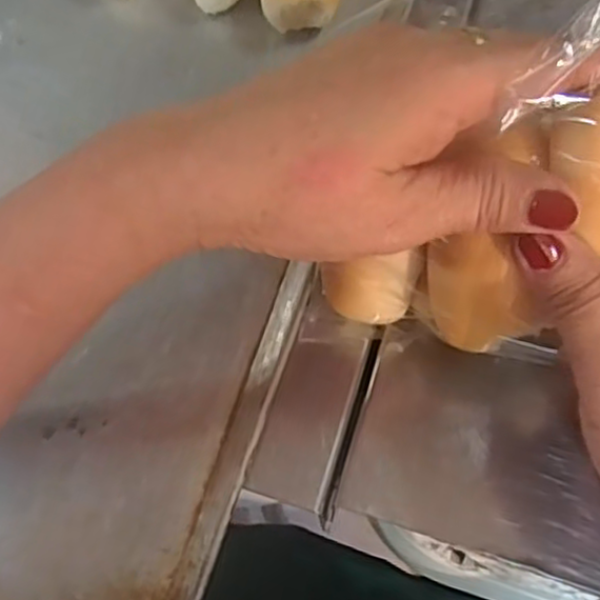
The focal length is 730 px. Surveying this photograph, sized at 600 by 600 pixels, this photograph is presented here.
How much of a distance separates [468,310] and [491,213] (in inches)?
1.87

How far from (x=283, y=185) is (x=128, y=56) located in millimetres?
202

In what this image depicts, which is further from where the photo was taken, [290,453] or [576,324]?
[290,453]

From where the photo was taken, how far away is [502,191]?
8.20 inches

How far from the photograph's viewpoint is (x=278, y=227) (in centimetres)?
20.0

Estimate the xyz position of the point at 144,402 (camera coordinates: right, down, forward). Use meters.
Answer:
(-0.059, 0.038, 0.282)

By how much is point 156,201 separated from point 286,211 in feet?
0.115

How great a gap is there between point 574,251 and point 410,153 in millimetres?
63

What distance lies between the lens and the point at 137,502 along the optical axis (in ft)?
0.882

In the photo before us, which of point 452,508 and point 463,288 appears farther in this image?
point 452,508

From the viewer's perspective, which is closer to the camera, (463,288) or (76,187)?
(76,187)

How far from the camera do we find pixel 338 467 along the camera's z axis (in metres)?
0.279

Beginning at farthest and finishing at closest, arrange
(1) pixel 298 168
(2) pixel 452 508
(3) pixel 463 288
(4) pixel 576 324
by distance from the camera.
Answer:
(2) pixel 452 508 → (3) pixel 463 288 → (4) pixel 576 324 → (1) pixel 298 168

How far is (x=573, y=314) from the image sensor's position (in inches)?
8.67

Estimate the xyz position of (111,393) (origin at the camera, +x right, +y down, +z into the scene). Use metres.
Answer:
(-0.072, 0.035, 0.283)

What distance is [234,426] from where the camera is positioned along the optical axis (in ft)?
0.913

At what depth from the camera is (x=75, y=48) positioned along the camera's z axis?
355 mm

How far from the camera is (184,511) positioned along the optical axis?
267 mm

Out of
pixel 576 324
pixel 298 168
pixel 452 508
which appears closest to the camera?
pixel 298 168

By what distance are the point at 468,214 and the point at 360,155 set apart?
0.128 ft

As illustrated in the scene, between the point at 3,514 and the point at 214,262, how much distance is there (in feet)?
0.396

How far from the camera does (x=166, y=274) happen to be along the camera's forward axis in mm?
303

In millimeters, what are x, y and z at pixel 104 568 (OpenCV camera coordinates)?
(-67, 92, 261)
